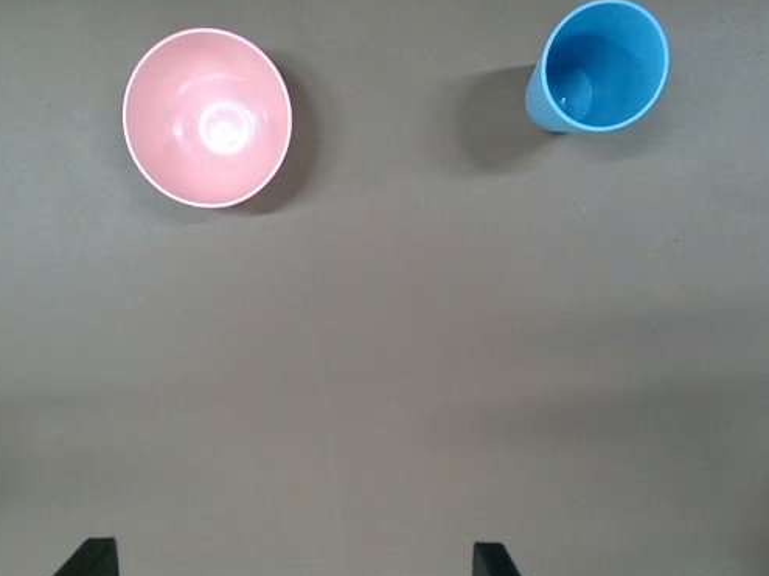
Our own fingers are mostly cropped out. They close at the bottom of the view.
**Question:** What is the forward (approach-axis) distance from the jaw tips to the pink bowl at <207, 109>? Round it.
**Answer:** 38 cm

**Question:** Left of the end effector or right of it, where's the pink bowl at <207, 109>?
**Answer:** left

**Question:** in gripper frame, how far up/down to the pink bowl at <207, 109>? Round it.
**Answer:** up 21 cm

